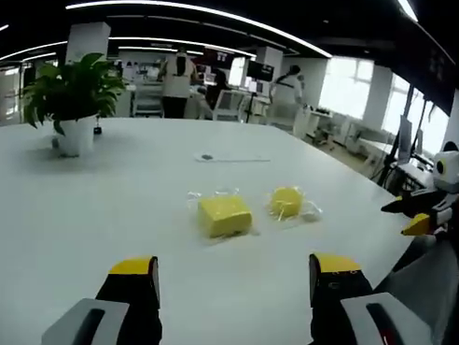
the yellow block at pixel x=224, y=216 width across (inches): 4.0
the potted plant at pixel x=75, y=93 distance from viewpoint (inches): 15.8
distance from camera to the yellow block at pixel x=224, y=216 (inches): 13.6
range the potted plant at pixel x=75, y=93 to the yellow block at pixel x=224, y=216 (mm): 538
